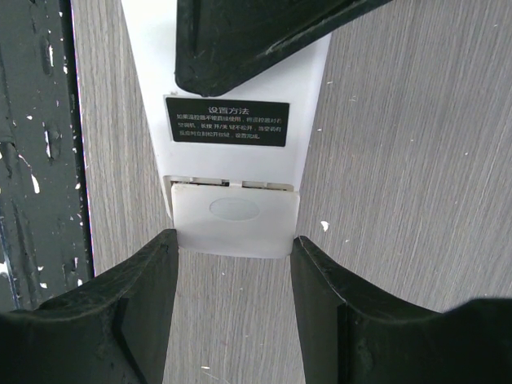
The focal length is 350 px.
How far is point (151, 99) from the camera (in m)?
0.104
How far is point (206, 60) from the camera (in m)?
0.087
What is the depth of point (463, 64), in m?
0.263
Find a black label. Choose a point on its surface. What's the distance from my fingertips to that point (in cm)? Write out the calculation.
Where the fingertips would meet: at (235, 236), depth ≈ 14.9 cm
Black label: at (218, 121), depth ≈ 10.8 cm
Forward = object depth − fingertip depth = 10.8 − 14.9 = -4.1 cm
Right of the fingertips ≈ -0.4 cm
Down from the fingertips ≈ -4.0 cm
Straight-line distance = √(forward² + right² + down²) = √((-4.1)² + (-0.4)² + (-4.0)²) = 5.7 cm
